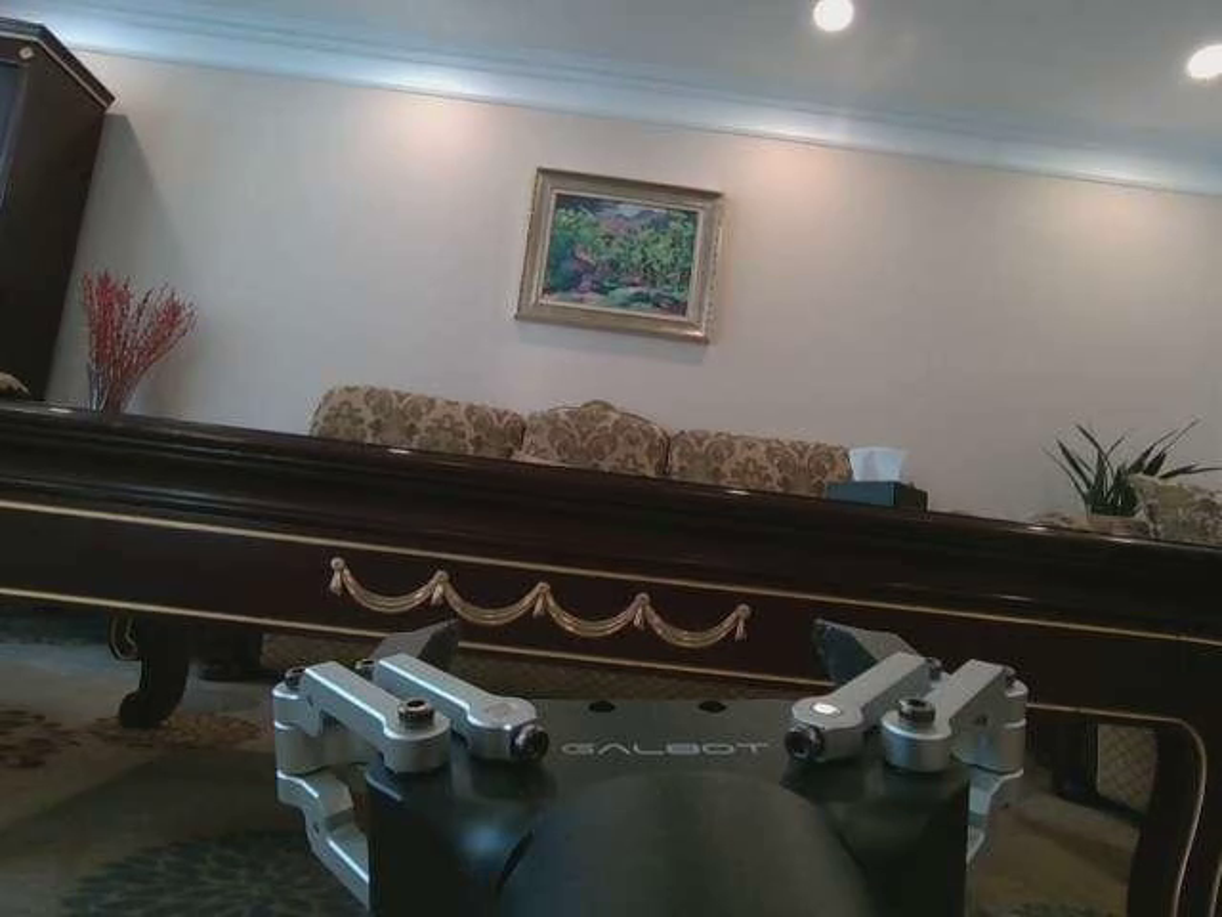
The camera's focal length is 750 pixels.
Hey, how wide's the painting? Answer: 2.6 feet.
Camera distance of the painting? Answer: 10.2 feet.
